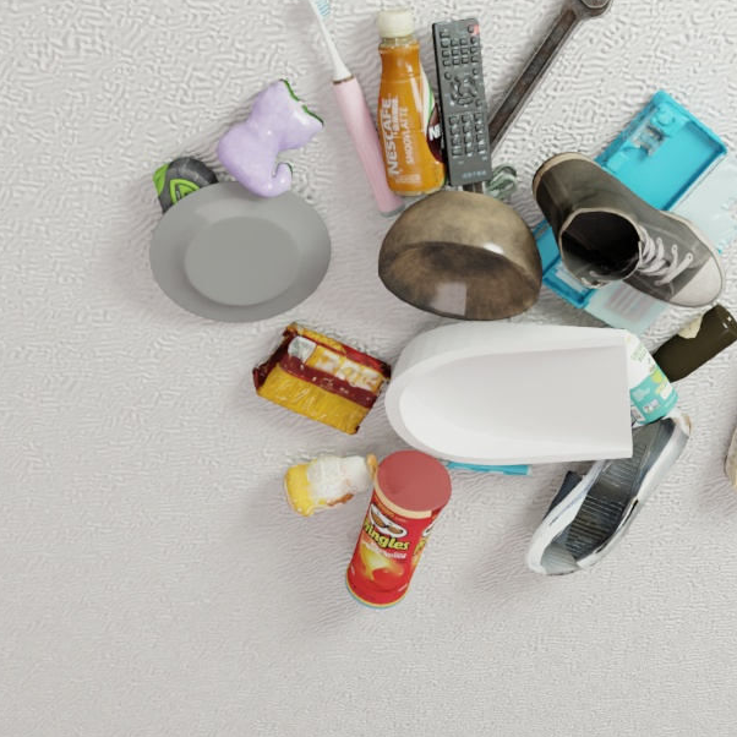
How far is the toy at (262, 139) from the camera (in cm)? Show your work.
Edge pixels: (303, 102), (236, 181)
True size across the view ≈ 9.7 cm
Apparent size = √((303 - 236)² + (181 - 102)²) = 104 px
Focal length ≈ 1120 px
Depth = focal length · true size / apparent size = 1120 · 9.7 / 104 = 104.5 cm
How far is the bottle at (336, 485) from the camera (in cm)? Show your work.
Edge pixels: (286, 496), (377, 465)
True size across the view ≈ 11.1 cm
Apparent size = √((377 - 286)² + (496 - 465)²) = 96 px
Depth = focal length · true size / apparent size = 1120 · 11.1 / 96 = 129.5 cm
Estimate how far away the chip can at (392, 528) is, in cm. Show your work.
Edge pixels: (421, 452), (376, 607)
True size across the view ≈ 18.8 cm
Apparent size = √((421 - 376)² + (607 - 452)²) = 161 px
Depth = focal length · true size / apparent size = 1120 · 18.8 / 161 = 130.8 cm
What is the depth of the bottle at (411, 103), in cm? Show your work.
Edge pixels: (391, 9), (417, 197)
True size across the view ≈ 17.8 cm
Apparent size = √((417 - 391)² + (197 - 9)²) = 190 px
Depth = focal length · true size / apparent size = 1120 · 17.8 / 190 = 104.9 cm
